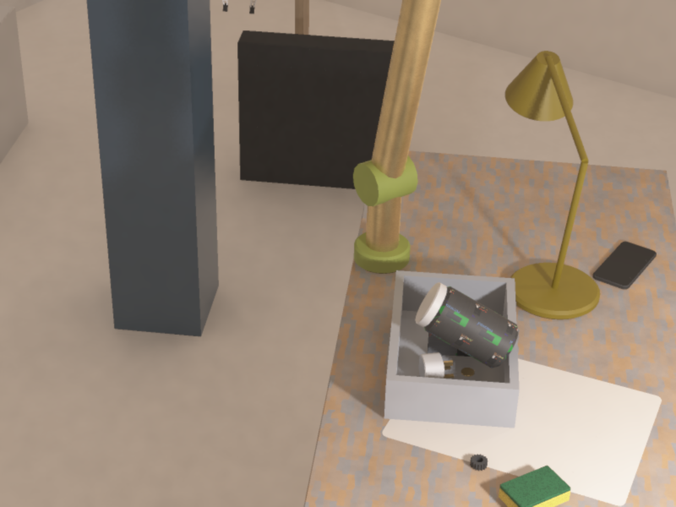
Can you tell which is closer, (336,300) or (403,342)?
(403,342)

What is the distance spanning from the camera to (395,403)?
204.0cm

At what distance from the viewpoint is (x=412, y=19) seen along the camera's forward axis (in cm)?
209.0

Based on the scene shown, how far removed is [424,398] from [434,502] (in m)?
0.18

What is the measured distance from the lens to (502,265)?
7.957 ft

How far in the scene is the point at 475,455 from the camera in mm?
1976

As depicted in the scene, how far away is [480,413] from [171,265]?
169.7cm

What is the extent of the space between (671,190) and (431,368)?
256.6 centimetres

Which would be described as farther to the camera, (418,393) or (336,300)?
(336,300)

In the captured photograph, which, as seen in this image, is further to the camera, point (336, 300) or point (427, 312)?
point (336, 300)

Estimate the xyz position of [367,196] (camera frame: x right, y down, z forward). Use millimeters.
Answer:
(52, -99, 2327)

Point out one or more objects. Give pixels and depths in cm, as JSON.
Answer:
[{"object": "sponge", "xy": [535, 489], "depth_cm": 189.6}, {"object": "jar", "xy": [467, 325], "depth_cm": 204.5}]

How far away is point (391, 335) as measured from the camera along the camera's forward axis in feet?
6.93

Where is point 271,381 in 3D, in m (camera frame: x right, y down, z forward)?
(-0.176, 0.340, 3.549)

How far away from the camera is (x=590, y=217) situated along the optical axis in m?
2.57

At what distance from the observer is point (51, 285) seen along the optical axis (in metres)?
3.90

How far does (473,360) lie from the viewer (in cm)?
218.2

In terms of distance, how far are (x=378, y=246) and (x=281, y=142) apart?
200.3 cm
